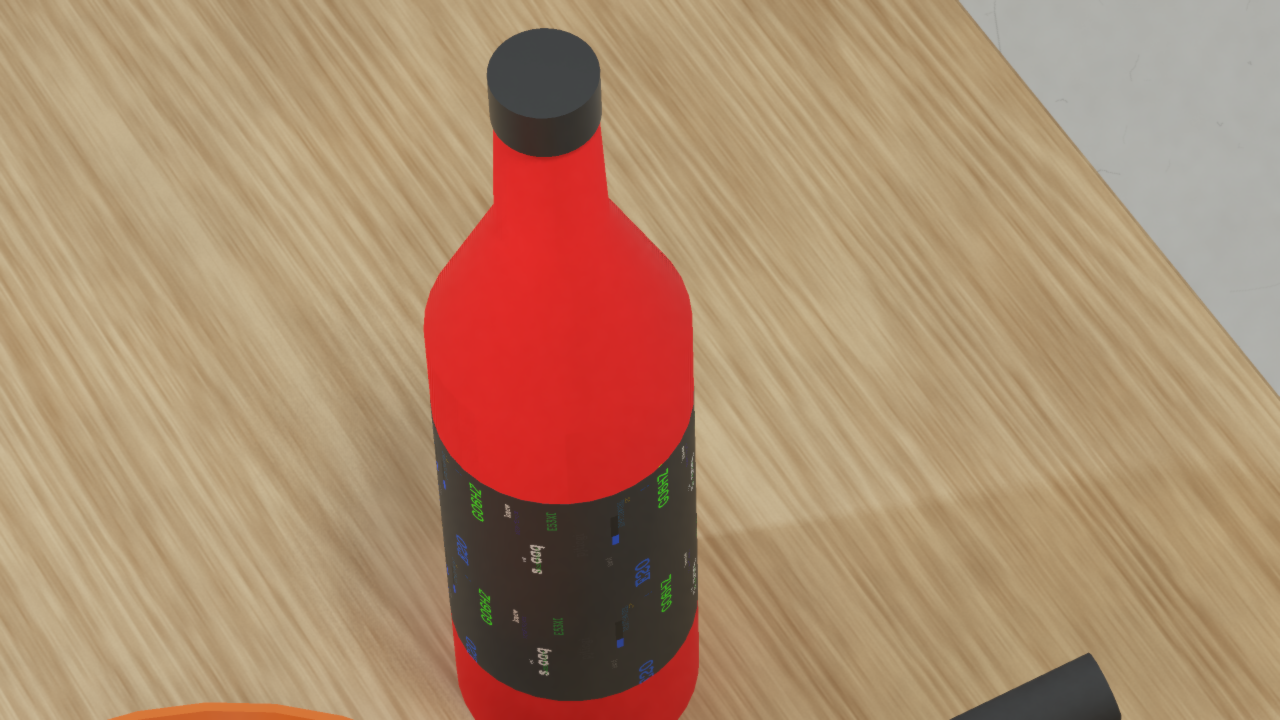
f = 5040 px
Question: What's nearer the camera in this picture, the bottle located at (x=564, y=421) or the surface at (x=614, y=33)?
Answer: the bottle located at (x=564, y=421)

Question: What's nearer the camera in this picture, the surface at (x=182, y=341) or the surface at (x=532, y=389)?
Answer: the surface at (x=532, y=389)

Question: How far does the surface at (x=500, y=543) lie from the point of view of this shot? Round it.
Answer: ~1.5 meters

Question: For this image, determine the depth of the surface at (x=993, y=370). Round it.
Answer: ~1.6 meters

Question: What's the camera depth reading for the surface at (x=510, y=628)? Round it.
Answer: ~1.5 meters

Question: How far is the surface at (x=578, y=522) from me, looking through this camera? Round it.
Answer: ~1.4 meters

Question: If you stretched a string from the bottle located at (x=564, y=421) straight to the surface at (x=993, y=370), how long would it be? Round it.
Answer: ~0.3 meters

